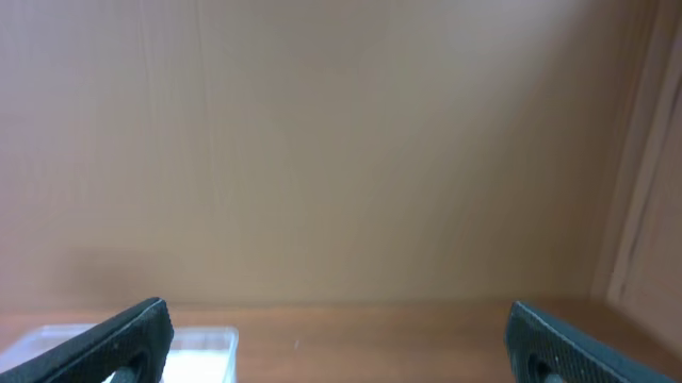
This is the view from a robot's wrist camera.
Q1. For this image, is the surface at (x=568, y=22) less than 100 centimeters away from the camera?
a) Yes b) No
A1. a

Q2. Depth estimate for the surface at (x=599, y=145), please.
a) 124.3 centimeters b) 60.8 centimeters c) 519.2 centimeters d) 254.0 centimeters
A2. b

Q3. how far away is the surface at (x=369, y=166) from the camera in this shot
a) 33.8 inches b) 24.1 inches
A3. b

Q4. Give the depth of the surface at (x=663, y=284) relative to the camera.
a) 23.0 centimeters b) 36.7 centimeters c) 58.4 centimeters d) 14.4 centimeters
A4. c

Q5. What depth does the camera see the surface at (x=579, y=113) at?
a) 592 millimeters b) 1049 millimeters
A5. a

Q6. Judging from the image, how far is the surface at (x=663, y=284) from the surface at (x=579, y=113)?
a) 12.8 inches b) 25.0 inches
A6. a

